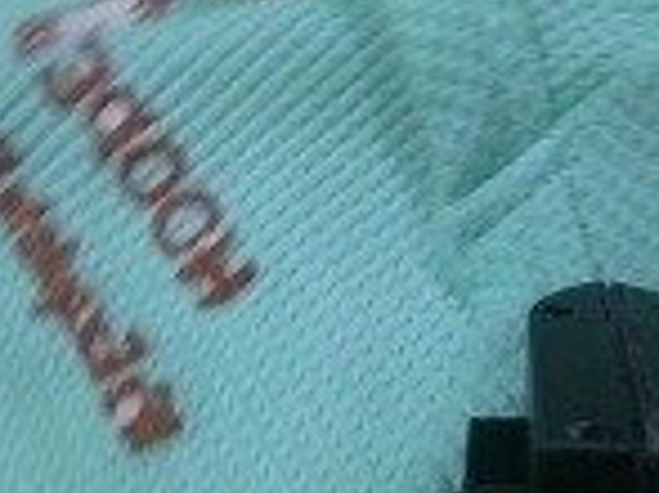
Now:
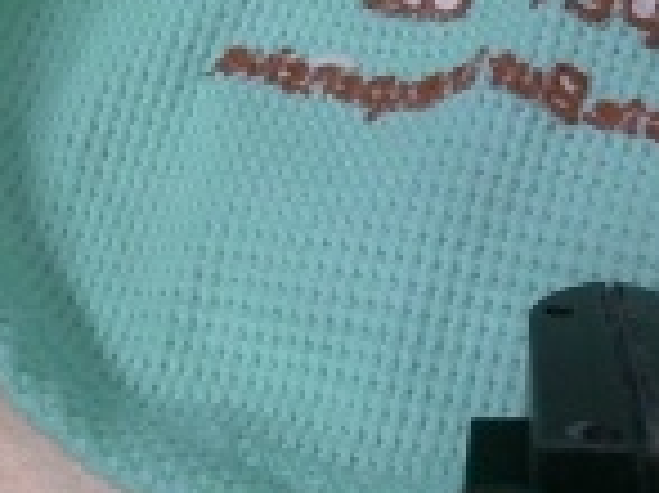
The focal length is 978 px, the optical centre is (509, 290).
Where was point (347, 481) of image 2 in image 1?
out of view
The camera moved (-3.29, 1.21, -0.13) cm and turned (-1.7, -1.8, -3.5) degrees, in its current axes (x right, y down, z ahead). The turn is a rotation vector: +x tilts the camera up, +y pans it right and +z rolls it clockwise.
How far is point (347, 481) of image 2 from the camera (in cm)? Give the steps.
Match in image 1: out of view, so can't triangulate
Depth ≈ 9.5 cm
